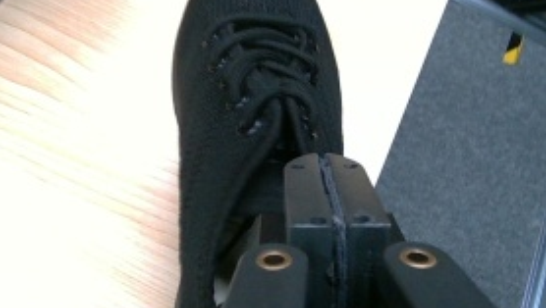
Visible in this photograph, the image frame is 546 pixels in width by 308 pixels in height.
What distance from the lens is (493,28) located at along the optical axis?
122.9cm

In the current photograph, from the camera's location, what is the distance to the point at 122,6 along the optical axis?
0.947 ft

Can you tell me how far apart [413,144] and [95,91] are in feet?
2.994

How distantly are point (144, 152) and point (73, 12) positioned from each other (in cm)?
10.8

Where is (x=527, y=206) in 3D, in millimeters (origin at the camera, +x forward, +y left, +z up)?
(1045, -638, -133)

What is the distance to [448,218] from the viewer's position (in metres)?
1.002

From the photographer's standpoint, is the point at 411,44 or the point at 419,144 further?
the point at 419,144

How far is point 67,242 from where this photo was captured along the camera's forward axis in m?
0.233

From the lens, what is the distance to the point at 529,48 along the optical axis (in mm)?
1226

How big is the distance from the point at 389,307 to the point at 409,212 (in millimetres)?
976

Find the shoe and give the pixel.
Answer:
(252, 89)

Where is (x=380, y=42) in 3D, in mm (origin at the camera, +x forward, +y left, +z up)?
(314, -79, 83)

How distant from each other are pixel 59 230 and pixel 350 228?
0.672ft

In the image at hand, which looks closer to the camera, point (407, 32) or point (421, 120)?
point (407, 32)

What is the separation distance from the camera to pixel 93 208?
24.2 centimetres

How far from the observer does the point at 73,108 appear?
0.259 m

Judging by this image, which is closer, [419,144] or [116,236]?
[116,236]

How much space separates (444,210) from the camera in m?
1.007
